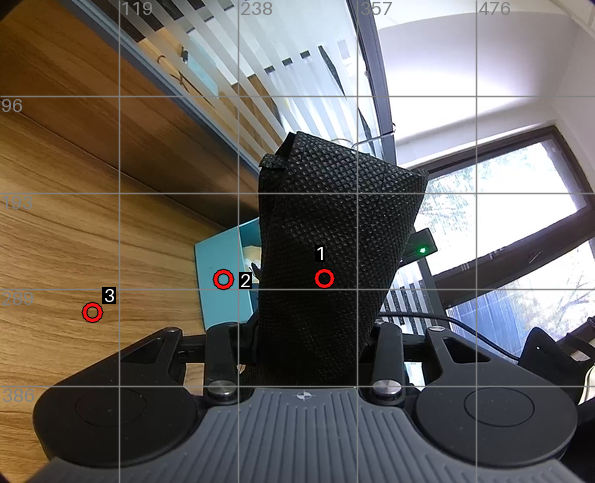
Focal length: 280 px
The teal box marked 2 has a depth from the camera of 36.4 cm.
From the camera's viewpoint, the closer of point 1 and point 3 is point 1.
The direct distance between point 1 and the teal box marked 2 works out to 30.5 cm.
